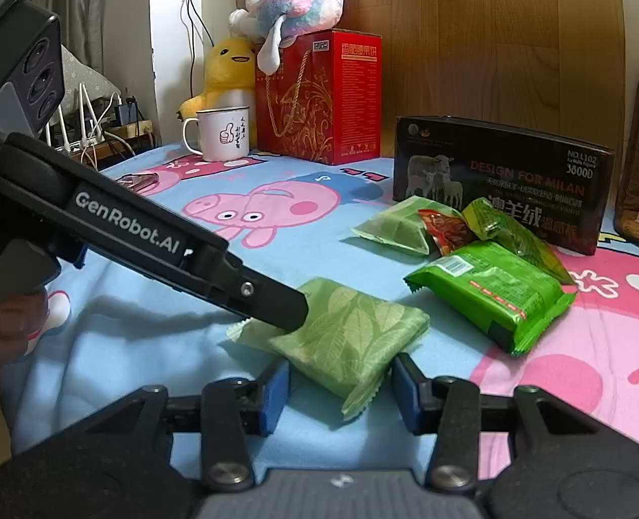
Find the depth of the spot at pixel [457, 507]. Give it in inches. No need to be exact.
2 inches.
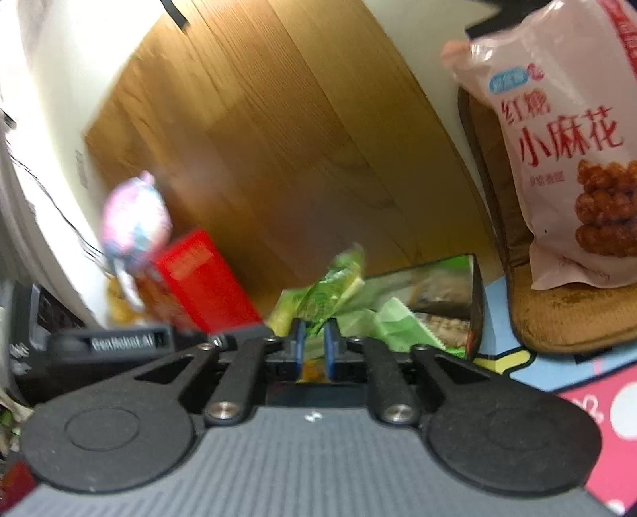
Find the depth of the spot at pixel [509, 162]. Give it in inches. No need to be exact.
8 inches.
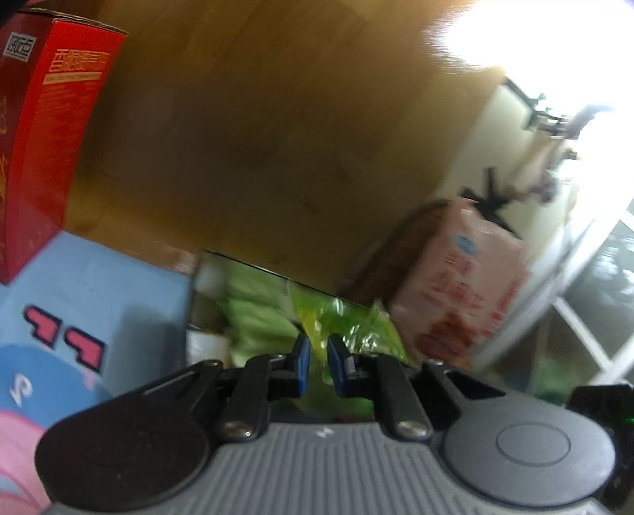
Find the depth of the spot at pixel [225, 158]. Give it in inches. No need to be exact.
10 inches.
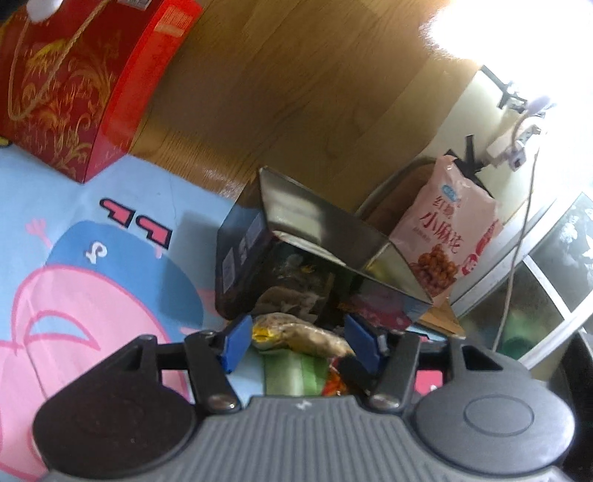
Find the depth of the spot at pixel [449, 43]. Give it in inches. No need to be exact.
10 inches.
